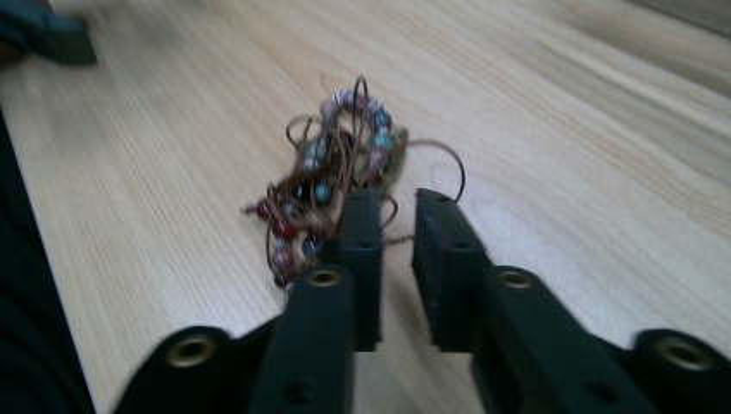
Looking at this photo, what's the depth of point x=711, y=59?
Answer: 15.1 cm
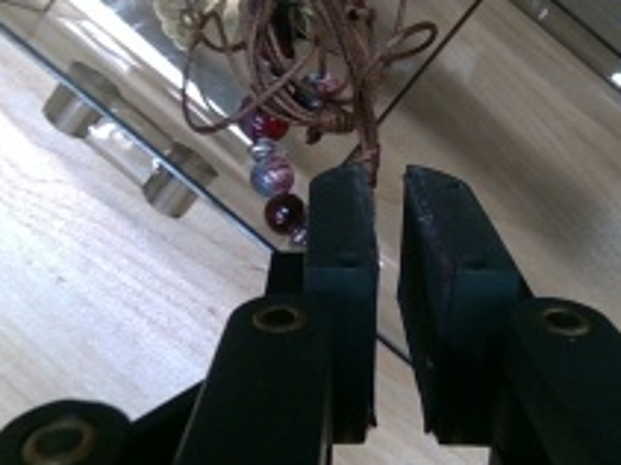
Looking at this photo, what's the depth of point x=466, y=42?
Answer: 15.9 cm
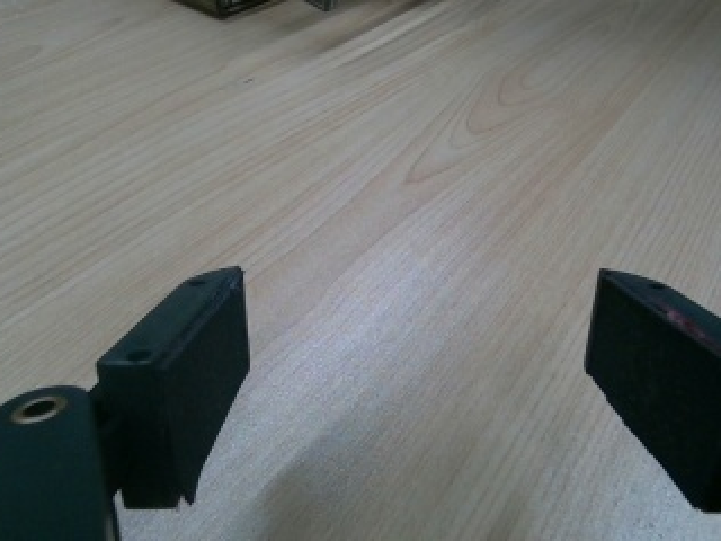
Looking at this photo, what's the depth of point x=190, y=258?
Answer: 16.2 cm
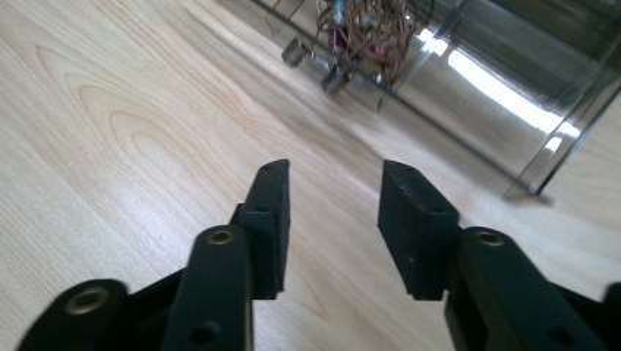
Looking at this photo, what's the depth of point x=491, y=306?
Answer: 5.4 cm
